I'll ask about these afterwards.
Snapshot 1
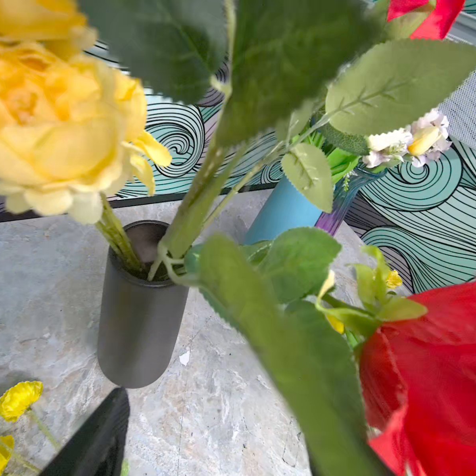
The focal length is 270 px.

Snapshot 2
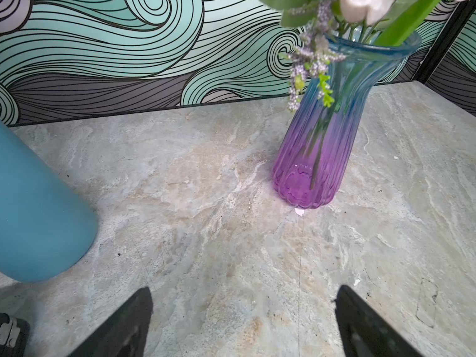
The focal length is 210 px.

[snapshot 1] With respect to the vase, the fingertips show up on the right side of the frame.
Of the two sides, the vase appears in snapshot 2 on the right.
